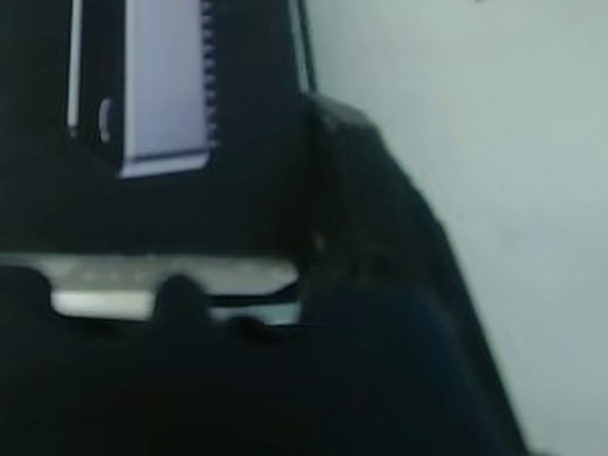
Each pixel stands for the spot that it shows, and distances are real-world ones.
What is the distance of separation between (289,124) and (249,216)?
0.058 ft

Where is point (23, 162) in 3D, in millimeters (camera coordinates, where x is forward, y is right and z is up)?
(85, -42, 10)

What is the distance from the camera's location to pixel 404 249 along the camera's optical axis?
8.4 centimetres

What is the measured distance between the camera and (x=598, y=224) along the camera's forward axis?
0.680ft

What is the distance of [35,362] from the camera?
0.048 meters

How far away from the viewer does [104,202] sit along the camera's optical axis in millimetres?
87

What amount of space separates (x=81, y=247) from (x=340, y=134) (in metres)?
0.044

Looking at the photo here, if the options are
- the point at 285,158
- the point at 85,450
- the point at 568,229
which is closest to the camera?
the point at 85,450

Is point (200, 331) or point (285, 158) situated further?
point (285, 158)

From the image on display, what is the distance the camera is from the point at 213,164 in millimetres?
94

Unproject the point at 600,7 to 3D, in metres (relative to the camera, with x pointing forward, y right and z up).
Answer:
(0.219, 0.093, 0.072)

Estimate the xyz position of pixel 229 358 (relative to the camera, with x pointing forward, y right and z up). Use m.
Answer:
(0.053, -0.006, -0.011)

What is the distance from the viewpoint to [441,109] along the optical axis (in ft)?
0.667

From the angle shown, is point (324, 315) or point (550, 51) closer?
point (324, 315)

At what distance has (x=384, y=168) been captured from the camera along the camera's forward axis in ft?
0.312

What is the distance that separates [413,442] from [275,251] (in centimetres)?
4.4

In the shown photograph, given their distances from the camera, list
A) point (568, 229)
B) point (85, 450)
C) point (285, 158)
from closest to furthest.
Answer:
point (85, 450) → point (285, 158) → point (568, 229)

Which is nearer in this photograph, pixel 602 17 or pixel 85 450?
pixel 85 450

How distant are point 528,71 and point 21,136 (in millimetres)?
172

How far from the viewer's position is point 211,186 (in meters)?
0.093

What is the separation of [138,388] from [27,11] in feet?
0.239

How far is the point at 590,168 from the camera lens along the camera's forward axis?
21.0 centimetres

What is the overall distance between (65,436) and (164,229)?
1.87 inches
